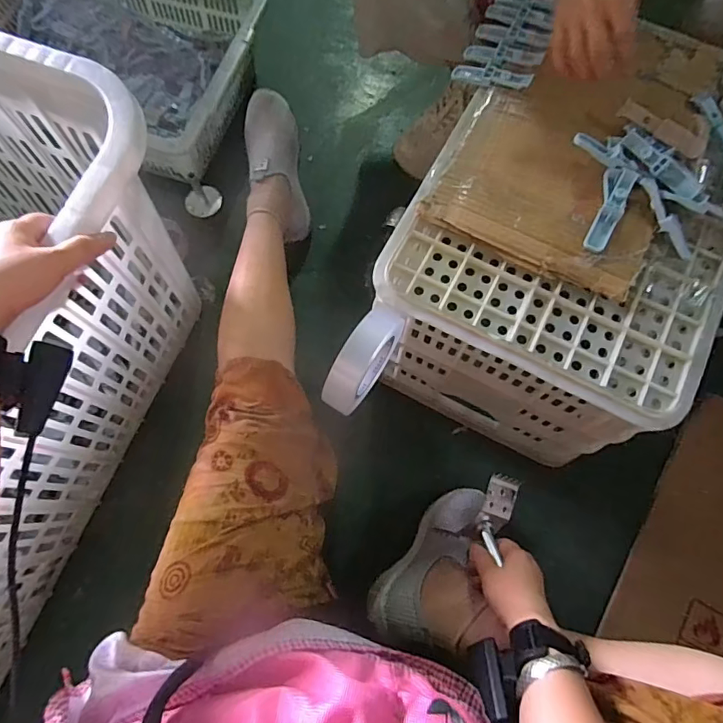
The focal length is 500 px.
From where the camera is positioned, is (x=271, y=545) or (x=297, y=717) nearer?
(x=297, y=717)

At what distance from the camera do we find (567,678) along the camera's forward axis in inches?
15.58

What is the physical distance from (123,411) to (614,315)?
0.62 m

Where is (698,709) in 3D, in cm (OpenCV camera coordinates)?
(26.5, 27.4, 39.0)

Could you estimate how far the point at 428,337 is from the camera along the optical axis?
59.1cm

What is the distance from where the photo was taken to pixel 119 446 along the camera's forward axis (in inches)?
28.10

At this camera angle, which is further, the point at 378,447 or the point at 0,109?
the point at 378,447

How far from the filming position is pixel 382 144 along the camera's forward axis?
3.081ft

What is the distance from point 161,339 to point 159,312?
5.6 centimetres

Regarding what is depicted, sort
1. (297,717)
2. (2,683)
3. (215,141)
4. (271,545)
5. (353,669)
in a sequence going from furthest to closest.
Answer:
(215,141) → (2,683) → (271,545) → (353,669) → (297,717)

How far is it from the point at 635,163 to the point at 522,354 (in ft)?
0.83

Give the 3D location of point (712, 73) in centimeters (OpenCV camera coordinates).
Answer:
(44.0, -36.1, 62.1)

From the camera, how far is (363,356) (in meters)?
0.50

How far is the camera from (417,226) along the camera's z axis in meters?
0.55

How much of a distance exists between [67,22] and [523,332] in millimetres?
1036

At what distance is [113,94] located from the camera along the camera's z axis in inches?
17.69

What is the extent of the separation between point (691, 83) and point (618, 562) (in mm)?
645

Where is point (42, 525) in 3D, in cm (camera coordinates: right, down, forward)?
(-37.1, 19.0, 57.6)

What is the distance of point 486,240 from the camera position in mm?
529

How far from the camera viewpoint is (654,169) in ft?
1.80

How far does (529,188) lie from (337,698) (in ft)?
1.71

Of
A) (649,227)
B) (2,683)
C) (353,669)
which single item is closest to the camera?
(353,669)

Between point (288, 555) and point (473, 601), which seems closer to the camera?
point (288, 555)
